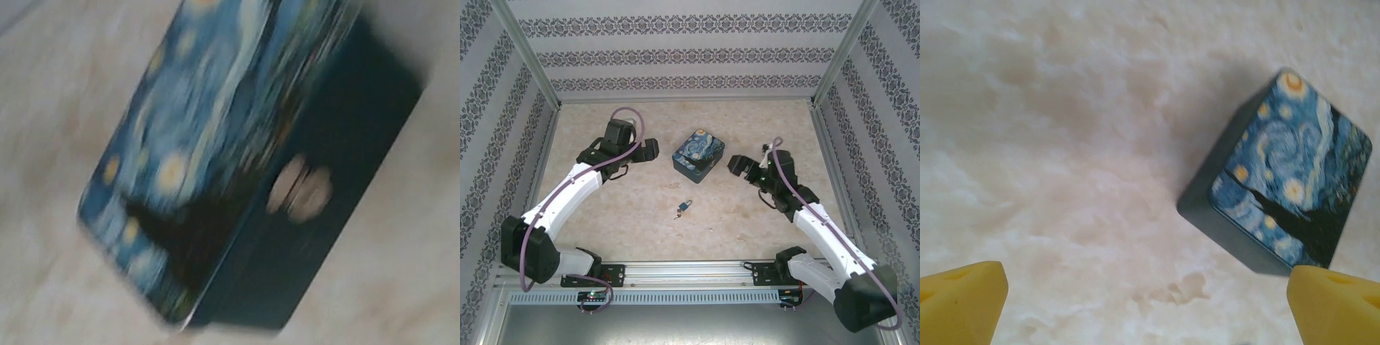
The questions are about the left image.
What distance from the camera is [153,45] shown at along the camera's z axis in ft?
1.536

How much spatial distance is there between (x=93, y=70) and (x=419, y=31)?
338mm

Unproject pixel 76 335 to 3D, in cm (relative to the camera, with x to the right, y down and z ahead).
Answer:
(-12.3, 13.1, 42.3)

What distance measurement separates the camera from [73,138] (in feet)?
1.697

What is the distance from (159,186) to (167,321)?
0.234 feet

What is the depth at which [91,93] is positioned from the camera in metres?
0.519

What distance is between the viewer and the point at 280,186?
23.5 cm

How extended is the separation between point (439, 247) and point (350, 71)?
3.67 inches

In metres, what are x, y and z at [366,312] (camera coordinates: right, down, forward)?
(0.069, 0.070, 0.260)

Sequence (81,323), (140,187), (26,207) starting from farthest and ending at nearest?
(26,207)
(81,323)
(140,187)

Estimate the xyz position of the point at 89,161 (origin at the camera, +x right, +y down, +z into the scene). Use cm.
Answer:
(-12.6, -0.9, 48.5)

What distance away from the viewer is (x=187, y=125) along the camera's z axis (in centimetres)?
27.8

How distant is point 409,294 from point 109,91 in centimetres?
34.4

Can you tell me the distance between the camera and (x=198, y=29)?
0.971 ft

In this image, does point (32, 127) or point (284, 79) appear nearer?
point (284, 79)

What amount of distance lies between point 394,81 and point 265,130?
7.1cm

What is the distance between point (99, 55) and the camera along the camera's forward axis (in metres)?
0.530

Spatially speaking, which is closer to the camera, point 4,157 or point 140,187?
point 140,187

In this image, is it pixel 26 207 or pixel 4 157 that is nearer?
pixel 26 207

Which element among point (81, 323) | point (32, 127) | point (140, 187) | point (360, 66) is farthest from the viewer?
point (32, 127)

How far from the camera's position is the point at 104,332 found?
1.307 feet

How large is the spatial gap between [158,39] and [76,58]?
14.0 centimetres

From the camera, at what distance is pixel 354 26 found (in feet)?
0.735
